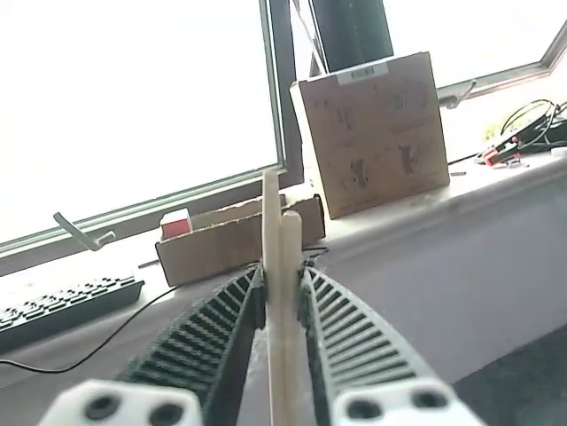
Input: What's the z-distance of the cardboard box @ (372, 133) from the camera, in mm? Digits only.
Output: 540
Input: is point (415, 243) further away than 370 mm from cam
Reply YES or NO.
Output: YES.
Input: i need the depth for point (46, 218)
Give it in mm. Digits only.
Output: 721
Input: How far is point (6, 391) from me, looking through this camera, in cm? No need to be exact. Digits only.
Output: 40
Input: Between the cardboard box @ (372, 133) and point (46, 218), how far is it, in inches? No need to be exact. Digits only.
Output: 23
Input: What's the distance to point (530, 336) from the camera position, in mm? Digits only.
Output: 614
